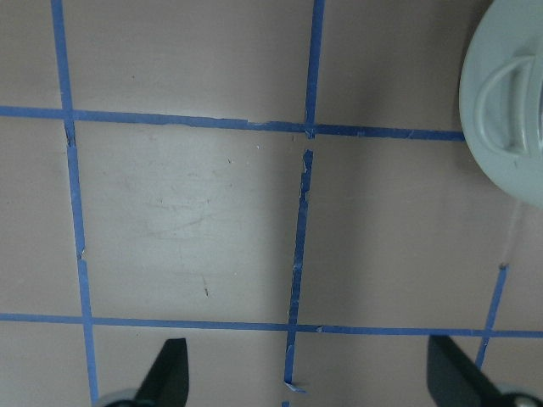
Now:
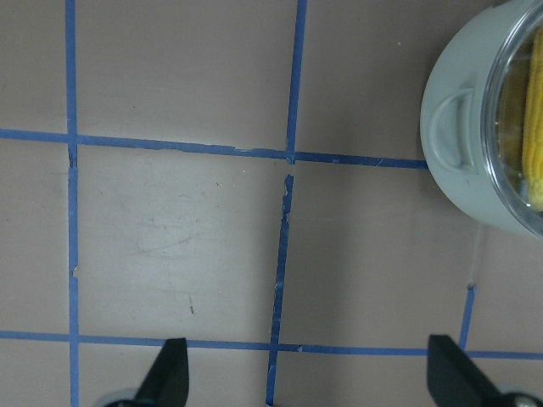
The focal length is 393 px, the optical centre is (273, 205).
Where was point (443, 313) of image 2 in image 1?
[471, 293]
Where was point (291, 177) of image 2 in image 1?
[310, 152]
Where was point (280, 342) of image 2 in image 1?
[298, 322]
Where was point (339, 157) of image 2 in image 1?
[365, 129]
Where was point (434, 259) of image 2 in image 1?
[465, 238]
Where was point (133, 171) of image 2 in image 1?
[137, 149]
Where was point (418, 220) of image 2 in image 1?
[450, 198]
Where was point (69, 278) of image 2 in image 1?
[78, 261]
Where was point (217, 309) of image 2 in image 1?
[233, 291]
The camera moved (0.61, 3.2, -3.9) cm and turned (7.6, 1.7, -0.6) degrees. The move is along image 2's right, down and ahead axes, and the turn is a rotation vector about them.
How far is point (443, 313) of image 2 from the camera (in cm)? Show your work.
Same point in image 1: (471, 293)
Lens distortion: small
Without the rotation = (471, 293) rotated by (-7.6, -1.7, 0.6) degrees = (463, 350)
Shift in y = 350 − 313 = 37 px
Pixels from centre = 350 − 205 = 145 px
Depth = (focal length × move down − pixels from centre × move ahead) / shift = (393 × 3.2 − 145 × (-3.9)) / 37 = (1257.6 − (-565.5)) / 37 = 1823.1 / 37 = 49.3 cm
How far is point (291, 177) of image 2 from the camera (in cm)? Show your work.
Same point in image 1: (310, 152)
Lens distortion: small
Without the rotation = (310, 152) rotated by (-7.6, -1.7, 0.6) degrees = (298, 205)
Shift in y = 205 − 177 = 28 px
Pixels from centre = 205 − 205 = 0 px
Depth = (focal length × move down − pixels from centre × move ahead) / shift = (393 × 3.2 − 0 × (-3.9)) / 28 = (1257.6 − 0) / 28 = 1257.6 / 28 = 44.9 cm
